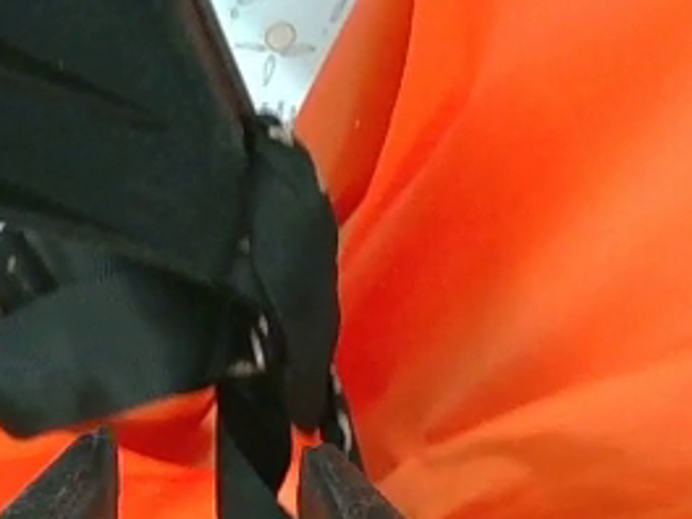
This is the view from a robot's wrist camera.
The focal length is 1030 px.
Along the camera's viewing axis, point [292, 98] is 12.0 inches out.
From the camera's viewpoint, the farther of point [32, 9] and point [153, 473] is point [153, 473].
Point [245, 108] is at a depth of 6.7 inches.
